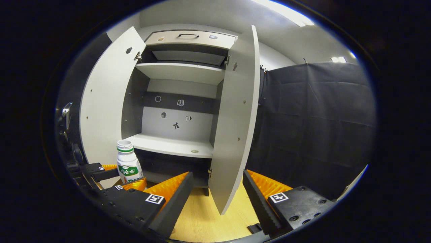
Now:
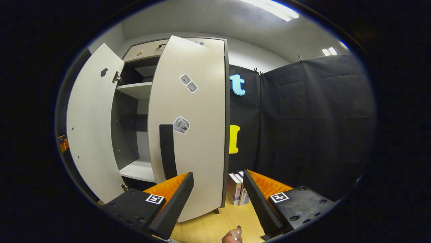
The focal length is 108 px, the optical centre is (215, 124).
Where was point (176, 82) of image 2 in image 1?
moved
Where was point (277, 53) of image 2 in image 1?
[285, 53]
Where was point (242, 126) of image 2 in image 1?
hidden
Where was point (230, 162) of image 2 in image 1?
hidden
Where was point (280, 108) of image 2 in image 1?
[279, 104]
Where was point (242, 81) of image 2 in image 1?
hidden
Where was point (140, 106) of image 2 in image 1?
[152, 85]
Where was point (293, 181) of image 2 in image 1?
[282, 173]
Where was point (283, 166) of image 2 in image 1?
[274, 159]
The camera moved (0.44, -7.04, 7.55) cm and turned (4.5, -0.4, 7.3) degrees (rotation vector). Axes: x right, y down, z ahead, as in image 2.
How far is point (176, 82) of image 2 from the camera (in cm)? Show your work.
In image 1: it moved, so can't triangulate
Estimated depth ≈ 28.6 cm
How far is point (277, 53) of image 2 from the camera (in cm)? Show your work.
In image 1: (285, 53)
Lens distortion: too large to triangulate
Estimated depth ≈ 139.3 cm
